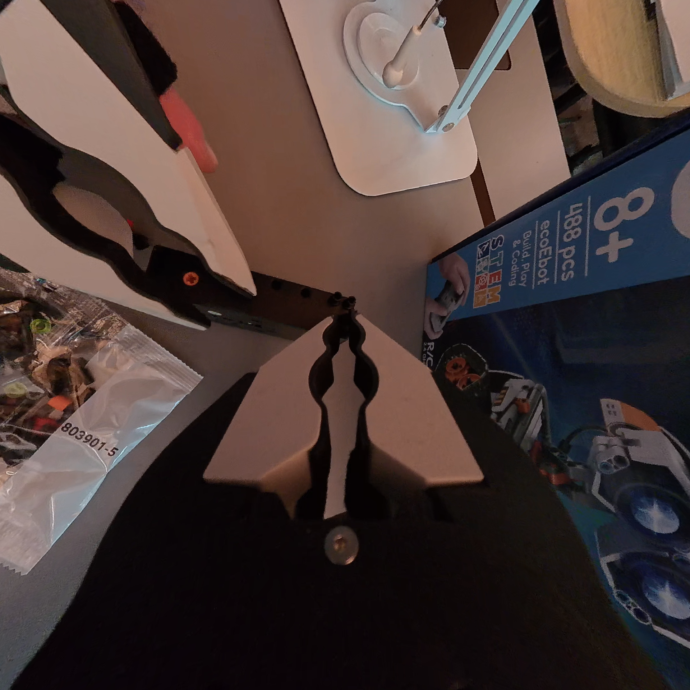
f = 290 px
> Which one is less deep in the scene, the small peg near (x=345, y=298) or pixel (x=195, y=38)?
small peg near (x=345, y=298)
> Check which of pixel (x=102, y=505) and pixel (x=663, y=165) is farther from the camera.
pixel (x=102, y=505)
> How far from the small peg near (x=345, y=298) is pixel (x=453, y=357)? (in cm) No need to be exact. Number only.
11
> Is pixel (x=252, y=486) farther from the camera than pixel (x=453, y=357), or is it the other way around?
pixel (x=453, y=357)
> What is the depth value of pixel (x=662, y=169)? (in cm) No need to be exact. Number only.
12
